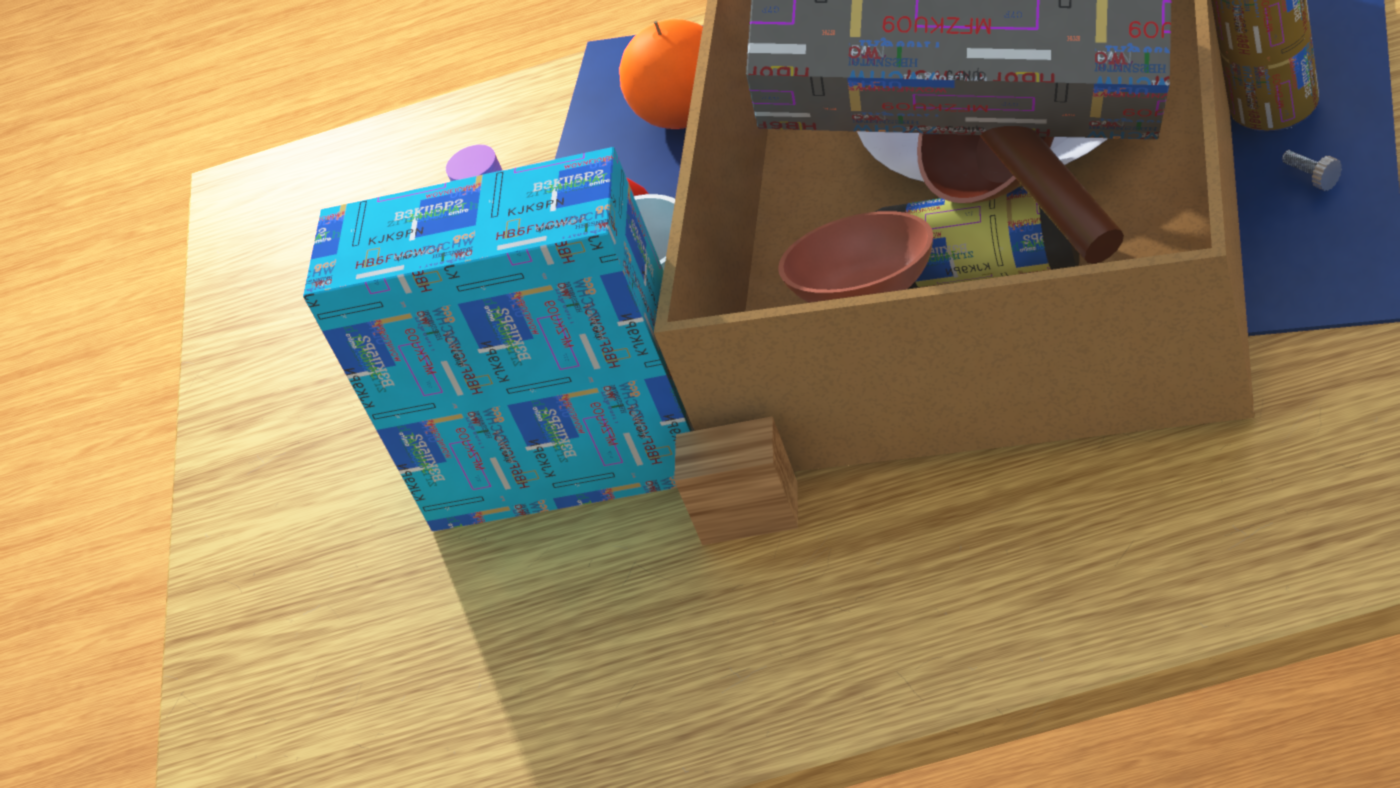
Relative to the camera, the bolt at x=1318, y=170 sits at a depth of 136 cm.
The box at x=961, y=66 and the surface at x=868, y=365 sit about 17 cm from each other.
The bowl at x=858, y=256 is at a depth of 137 cm.
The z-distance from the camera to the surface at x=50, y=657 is 231 cm.
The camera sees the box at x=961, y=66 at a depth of 126 cm.
